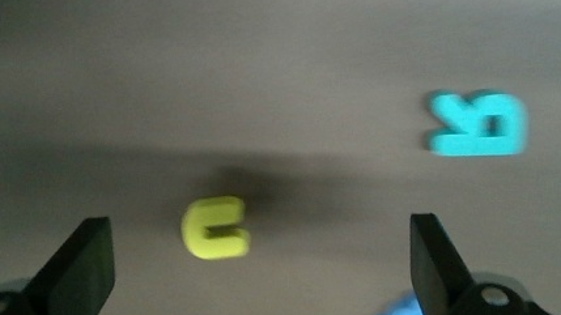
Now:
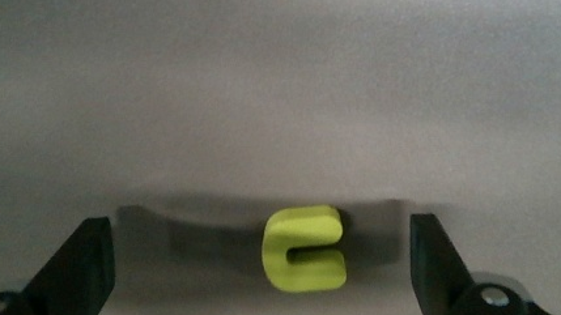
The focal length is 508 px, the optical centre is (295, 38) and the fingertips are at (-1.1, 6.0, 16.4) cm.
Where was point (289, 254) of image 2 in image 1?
[205, 230]
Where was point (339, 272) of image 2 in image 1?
[242, 244]
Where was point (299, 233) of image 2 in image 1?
[211, 216]
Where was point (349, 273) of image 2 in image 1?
[252, 245]
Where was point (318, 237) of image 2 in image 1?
[225, 218]
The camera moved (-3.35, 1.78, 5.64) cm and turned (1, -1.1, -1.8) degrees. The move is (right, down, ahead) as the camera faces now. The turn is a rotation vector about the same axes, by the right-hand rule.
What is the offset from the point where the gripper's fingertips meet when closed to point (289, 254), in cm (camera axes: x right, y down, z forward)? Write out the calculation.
Same point in image 1: (205, 230)
Lens distortion: small
Without the rotation = (205, 230) rotated by (-1, 1.1, 1.8) degrees = (208, 237)
Shift in x = 208 − 289 = -81 px
Pixels from centre = 208 − 295 = -87 px
Depth = (focal length × move right − pixels from centre × move ahead) ÷ shift = (508 × (-3.35) − (-87) × 5.64) ÷ (-81) = (-1701.8 − (-490.68)) ÷ (-81) = -1211.12 ÷ (-81) = 15.0 cm
Right of the camera = (x − centre x) × depth ÷ focal length = (289 − 295) × 15.0 ÷ 508 = -0.2 cm
Down from the camera = (y − centre y) × depth ÷ focal length = (254 − 38) × 15.0 ÷ 508 = 6.4 cm
Offset = (right, down, depth) − fingertips = (-0.2, 6.4, 15.0) − (-1.1, 6.0, 16.4) = (0.9, 0.4, -1.4) cm
If I closed now, would that point be between the fingertips? yes
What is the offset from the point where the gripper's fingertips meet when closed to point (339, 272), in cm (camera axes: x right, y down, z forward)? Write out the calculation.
Same point in image 1: (242, 244)
Lens distortion: small
Without the rotation = (242, 244) rotated by (-1, 1.1, 1.8) degrees = (245, 252)
Shift in x = 245 − 339 = -94 px
Pixels from centre = 245 − 295 = -50 px
Depth = (focal length × move right − pixels from centre × move ahead) ÷ shift = (508 × (-3.35) − (-50) × 5.64) ÷ (-94) = (-1701.8 − (-282)) ÷ (-94) = -1419.8 ÷ (-94) = 15.1 cm
Right of the camera = (x − centre x) × depth ÷ focal length = (339 − 295) × 15.1 ÷ 508 = 1.3 cm
Down from the camera = (y − centre y) × depth ÷ focal length = (272 − 38) × 15.1 ÷ 508 = 7.0 cm
Offset = (right, down, depth) − fingertips = (1.3, 7.0, 15.1) − (-1.1, 6.0, 16.4) = (2.4, 1.0, -1.3) cm
If I closed now, would that point be between the fingertips? maybe
